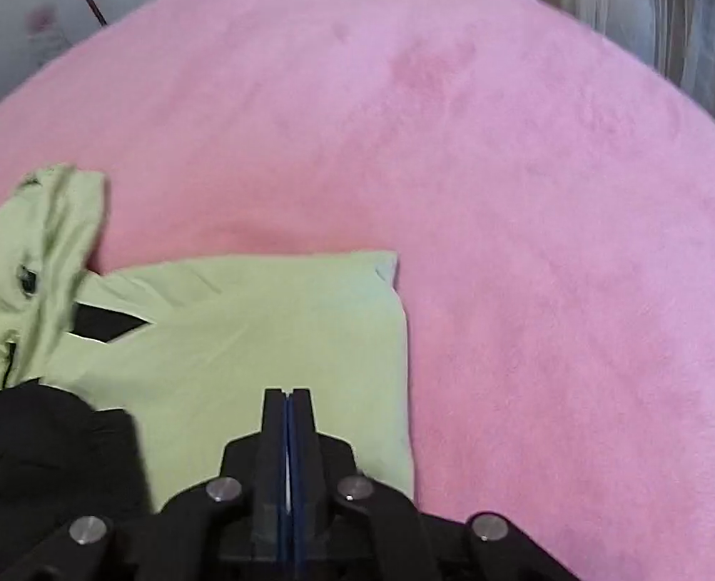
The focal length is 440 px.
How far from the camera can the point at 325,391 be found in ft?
0.675

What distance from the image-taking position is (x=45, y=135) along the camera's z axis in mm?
556

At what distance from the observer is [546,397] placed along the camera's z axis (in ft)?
0.629

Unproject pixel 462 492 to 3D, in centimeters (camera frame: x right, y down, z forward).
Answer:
(5.0, 9.0, 17.8)

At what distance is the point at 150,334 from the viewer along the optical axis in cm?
25.0

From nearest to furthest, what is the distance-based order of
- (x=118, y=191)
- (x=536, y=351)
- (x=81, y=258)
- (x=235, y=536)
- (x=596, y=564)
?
(x=235, y=536) → (x=596, y=564) → (x=536, y=351) → (x=81, y=258) → (x=118, y=191)

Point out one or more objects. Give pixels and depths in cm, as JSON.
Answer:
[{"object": "hood", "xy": [26, 267], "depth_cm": 29.7}, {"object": "hoodie", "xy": [255, 338], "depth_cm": 23.4}]

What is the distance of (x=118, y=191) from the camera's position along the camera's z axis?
0.376 meters

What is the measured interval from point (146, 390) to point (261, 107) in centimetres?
28.6

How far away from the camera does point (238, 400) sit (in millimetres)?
219

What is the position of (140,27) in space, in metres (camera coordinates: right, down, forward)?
(-0.463, -0.601, 0.764)

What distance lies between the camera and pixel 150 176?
1.226 ft

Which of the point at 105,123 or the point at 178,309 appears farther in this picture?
the point at 105,123

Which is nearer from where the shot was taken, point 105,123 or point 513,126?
point 513,126

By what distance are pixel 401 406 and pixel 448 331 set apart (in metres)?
0.050

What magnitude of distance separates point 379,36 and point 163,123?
0.262 m

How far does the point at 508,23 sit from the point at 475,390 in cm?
38.8

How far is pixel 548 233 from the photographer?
240mm
